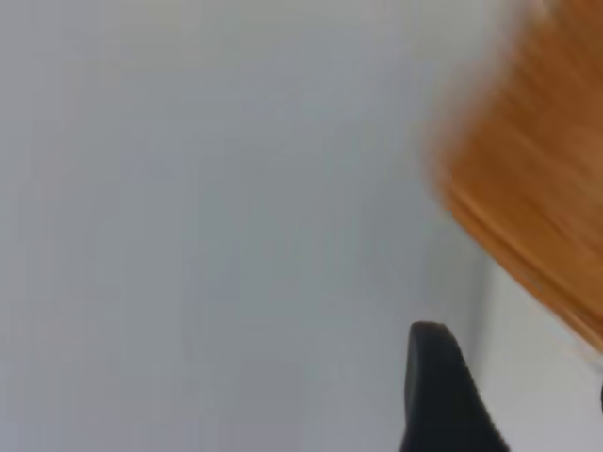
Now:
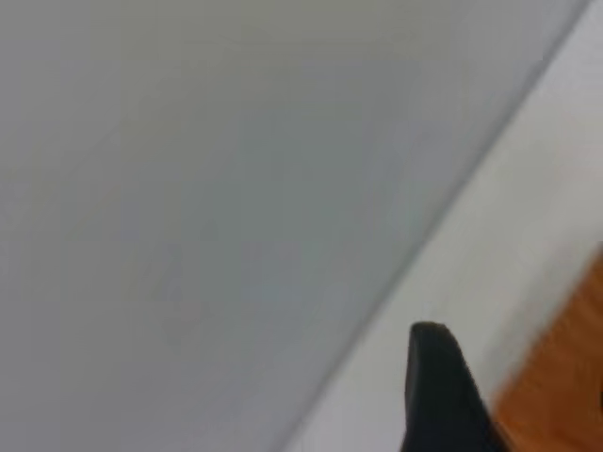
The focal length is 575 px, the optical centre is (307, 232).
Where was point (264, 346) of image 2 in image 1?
out of view
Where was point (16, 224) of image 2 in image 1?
out of view
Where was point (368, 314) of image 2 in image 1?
hidden
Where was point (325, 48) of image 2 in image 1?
[235, 65]
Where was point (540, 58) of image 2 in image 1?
out of view
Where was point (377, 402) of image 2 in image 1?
out of view
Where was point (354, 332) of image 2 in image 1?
hidden
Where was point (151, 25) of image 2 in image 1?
out of view
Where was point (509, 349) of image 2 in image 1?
out of view
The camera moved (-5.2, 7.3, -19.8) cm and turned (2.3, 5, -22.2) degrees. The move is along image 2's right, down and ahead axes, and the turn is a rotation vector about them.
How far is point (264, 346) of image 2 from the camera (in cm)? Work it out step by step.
Same point in image 1: out of view, so can't triangulate
Estimated depth: about 67.6 cm
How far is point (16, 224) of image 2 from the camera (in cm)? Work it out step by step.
Same point in image 1: out of view, so can't triangulate
Estimated depth: about 47.4 cm
